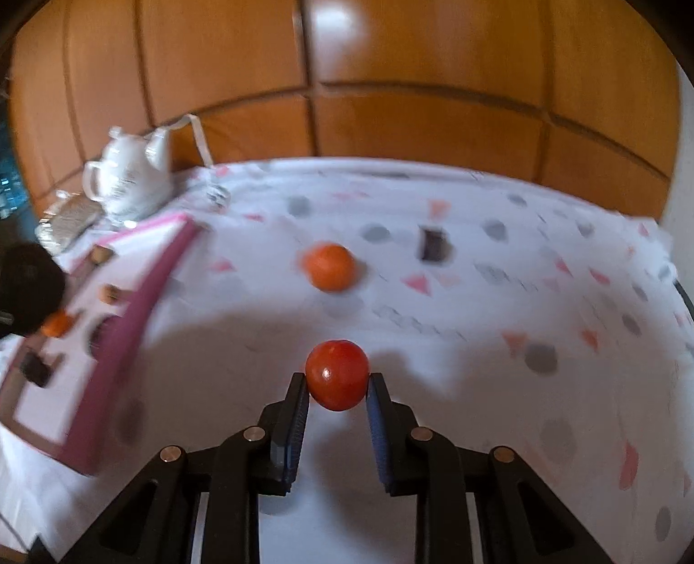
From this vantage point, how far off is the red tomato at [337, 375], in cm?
10.9 cm.
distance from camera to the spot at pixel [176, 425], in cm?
12.5 cm.
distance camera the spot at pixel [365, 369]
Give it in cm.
11.6 cm.
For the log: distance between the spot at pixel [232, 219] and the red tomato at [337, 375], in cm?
28.6 cm.
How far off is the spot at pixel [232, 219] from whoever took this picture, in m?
0.328 m.
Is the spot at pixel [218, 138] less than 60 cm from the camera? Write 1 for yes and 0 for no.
1
